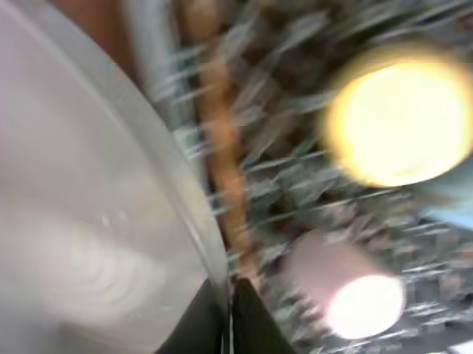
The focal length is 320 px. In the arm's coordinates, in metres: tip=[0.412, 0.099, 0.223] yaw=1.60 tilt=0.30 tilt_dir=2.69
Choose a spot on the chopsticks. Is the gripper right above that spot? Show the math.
Chopsticks: pixel (220, 168)
Spot straight below the gripper: (194, 175)
Offset right in the image ≈ 0.024 m
Offset up in the image ≈ 0.007 m
Image right, in the arm's axes = (cos(yaw), sin(yaw)) = (cos(1.60), sin(1.60)) = (-0.029, 1.000)
Image up, in the arm's axes = (-sin(yaw), cos(yaw)) = (-1.000, -0.029)
Move = offset right · image right + offset up · image up = 0.024 · (-0.029, 1.000) + 0.007 · (-1.000, -0.029) = (-0.008, 0.024) m
New position = tip + move = (0.412, 0.099) + (-0.008, 0.024) = (0.404, 0.123) m
Length of the move = √((-0.008)² + 0.024²) = 0.025 m
Lined up (within 0.02 m)? 0.025 ≥ 0.02, so no
